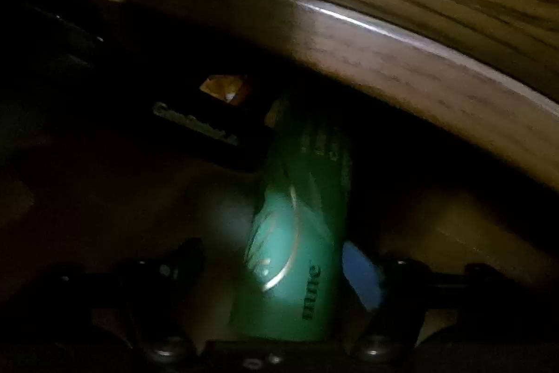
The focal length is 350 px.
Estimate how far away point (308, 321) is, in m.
0.111
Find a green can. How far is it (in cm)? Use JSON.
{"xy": [297, 253], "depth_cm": 12.0}
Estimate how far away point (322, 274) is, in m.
0.119
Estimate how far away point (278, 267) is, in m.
0.119
